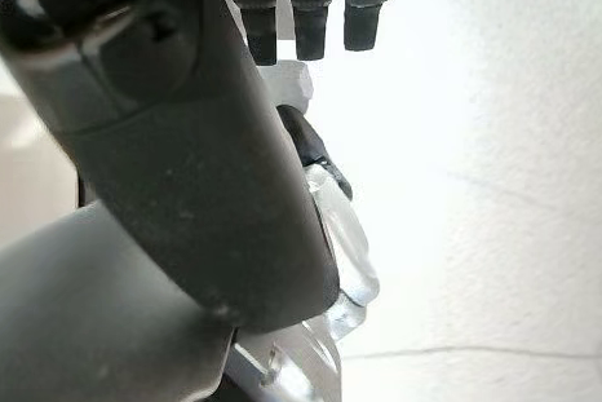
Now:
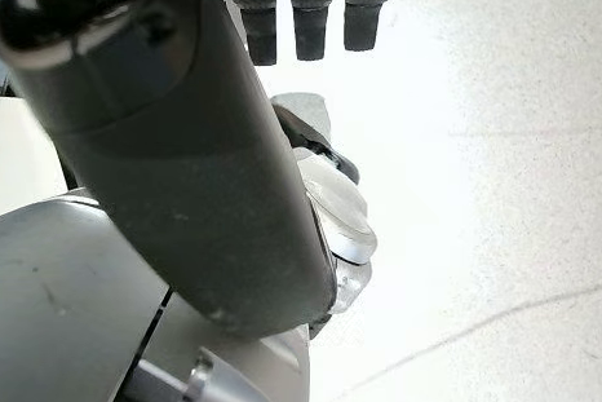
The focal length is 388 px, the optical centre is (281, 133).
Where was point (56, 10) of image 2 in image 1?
on the gripper
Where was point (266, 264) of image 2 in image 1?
on the gripper
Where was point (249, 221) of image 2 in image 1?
on the gripper
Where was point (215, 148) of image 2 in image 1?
on the gripper
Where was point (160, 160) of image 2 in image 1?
on the gripper
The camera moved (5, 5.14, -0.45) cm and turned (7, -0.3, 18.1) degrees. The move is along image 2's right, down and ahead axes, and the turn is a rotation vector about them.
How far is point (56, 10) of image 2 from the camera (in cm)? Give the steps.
Same point in image 1: it moves with the camera, so can't triangulate
Depth ~ 5.1 cm
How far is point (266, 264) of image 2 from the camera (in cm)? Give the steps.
Same point in image 1: it moves with the camera, so can't triangulate
Depth ~ 8.2 cm
